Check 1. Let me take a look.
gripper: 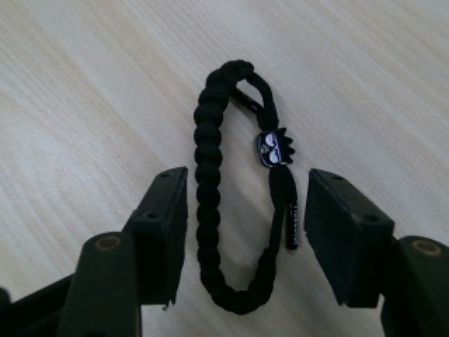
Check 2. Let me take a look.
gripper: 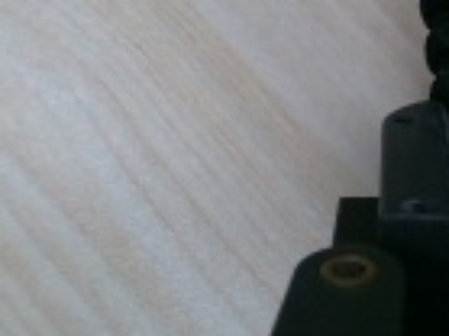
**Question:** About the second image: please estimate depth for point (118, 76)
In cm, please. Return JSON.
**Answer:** {"result_cm": 12.7}

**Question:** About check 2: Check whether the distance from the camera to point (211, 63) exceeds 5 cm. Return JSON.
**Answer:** {"result": true}

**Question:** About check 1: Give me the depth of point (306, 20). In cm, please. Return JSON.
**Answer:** {"result_cm": 12.9}

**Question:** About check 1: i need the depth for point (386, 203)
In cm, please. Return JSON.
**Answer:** {"result_cm": 12.2}

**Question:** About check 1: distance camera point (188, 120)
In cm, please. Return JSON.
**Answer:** {"result_cm": 12.5}

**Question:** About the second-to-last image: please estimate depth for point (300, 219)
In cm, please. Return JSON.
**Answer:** {"result_cm": 12.1}

